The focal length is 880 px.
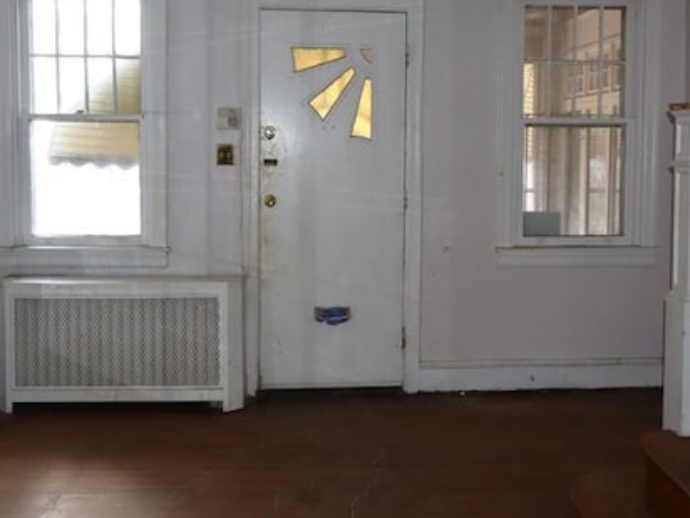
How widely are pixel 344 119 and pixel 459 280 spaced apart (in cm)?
112

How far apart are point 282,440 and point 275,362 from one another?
0.79 metres

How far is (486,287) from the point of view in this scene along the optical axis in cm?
497

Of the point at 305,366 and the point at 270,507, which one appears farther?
the point at 305,366

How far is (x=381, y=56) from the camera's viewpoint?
189 inches

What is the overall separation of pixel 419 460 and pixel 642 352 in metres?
1.84

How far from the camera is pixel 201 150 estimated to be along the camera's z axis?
4.81 metres

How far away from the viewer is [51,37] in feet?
15.6

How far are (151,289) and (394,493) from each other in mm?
1774

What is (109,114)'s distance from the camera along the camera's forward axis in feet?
15.7

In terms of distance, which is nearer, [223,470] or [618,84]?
[223,470]

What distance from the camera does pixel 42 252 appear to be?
4821mm

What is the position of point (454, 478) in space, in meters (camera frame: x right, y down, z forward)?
(0.46, 0.92, 3.69)

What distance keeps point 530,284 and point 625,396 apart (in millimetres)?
814

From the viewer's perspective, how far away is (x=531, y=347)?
198 inches

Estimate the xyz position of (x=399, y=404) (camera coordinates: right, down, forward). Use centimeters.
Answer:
(30, 79, 477)

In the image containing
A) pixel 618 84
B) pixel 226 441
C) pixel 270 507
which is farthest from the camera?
pixel 618 84

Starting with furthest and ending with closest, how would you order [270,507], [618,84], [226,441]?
[618,84]
[226,441]
[270,507]

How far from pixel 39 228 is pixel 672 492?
355 cm

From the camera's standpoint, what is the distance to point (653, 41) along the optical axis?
15.9ft

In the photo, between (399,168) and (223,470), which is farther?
(399,168)

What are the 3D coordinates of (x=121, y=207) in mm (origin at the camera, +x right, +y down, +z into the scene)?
(-1231, -288, 4863)

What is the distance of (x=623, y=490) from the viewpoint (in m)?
3.12
